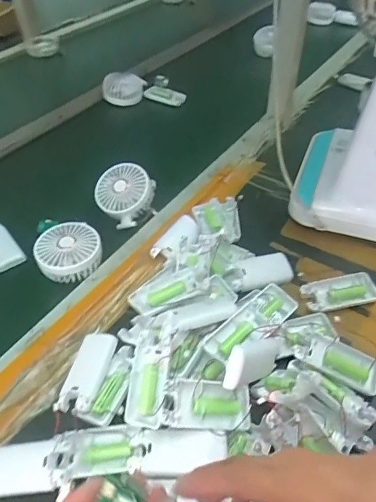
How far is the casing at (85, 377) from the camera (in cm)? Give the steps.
Edges: (101, 333), (65, 412)
True span ~ 9.9 cm
Span in pixels = sqrt((101 - 65)**2 + (412 - 333)**2) = 87 px
Focal length ~ 400 px
Depth = focal length * true span / span in pixels = 400 * 9.9 / 87 = 45.5 cm
